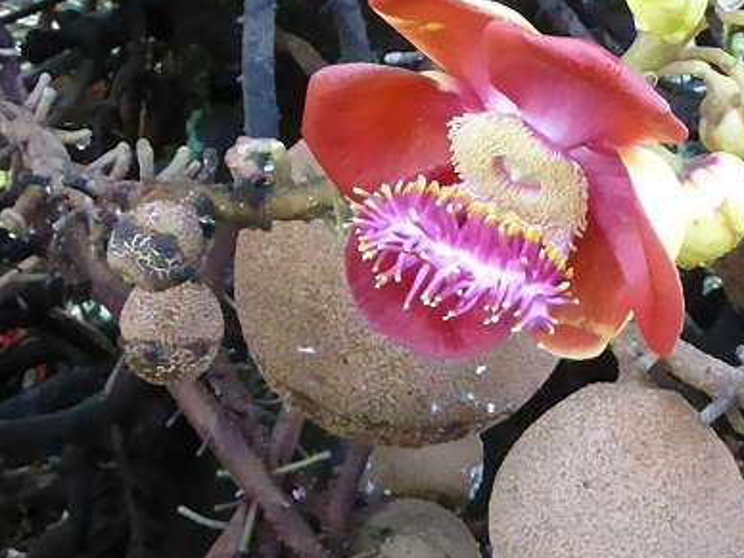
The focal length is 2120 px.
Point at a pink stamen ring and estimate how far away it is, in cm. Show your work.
Location: (459, 255)
Endpoints: (351, 209), (566, 300)
Apparent span = √((566 - 351)² + (300 - 209)²) = 233 px
Real span ≈ 4.8 cm
Depth = focal length · real span / apparent span = 2120 · 4.8 / 233 = 43.7 cm
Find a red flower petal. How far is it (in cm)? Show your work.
Location: (576, 91)
Endpoints: (484, 48), (683, 139)
Apparent span = √((683 - 484)² + (139 - 48)²) = 219 px
Real span ≈ 4.1 cm
Depth = focal length · real span / apparent span = 2120 · 4.1 / 219 = 39.7 cm
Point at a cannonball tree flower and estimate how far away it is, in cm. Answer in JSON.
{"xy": [499, 183], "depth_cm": 44.4}
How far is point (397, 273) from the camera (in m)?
0.448
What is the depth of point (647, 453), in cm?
50.2
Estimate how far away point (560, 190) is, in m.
0.441
